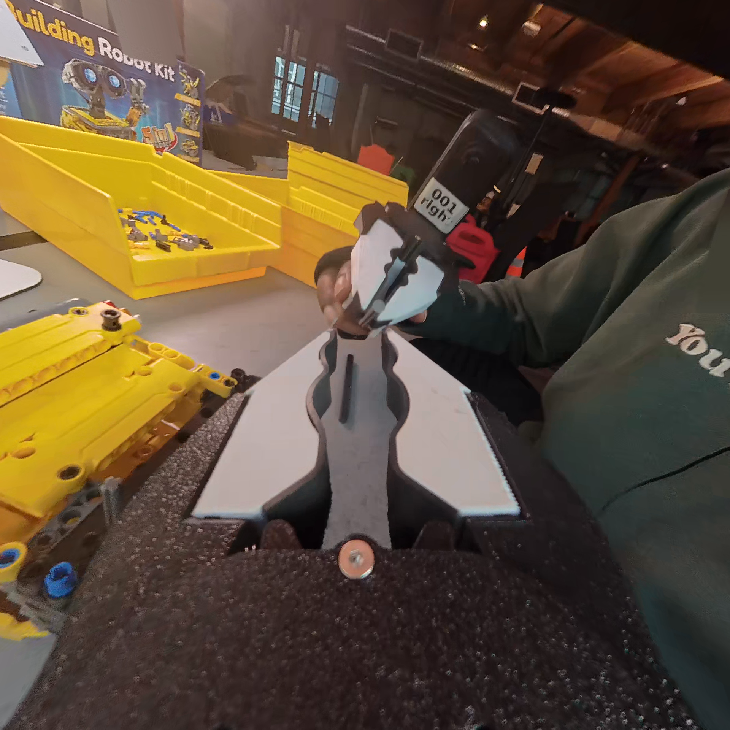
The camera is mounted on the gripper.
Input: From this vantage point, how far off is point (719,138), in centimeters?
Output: Roughly 438 cm from the viewpoint.
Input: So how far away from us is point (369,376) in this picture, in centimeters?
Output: It's 34 cm away.
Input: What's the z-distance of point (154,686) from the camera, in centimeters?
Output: The depth is 4 cm.
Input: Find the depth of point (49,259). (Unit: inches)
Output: Roughly 13 in.
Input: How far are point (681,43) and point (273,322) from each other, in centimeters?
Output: About 456 cm, straight-line.
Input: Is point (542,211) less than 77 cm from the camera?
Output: no
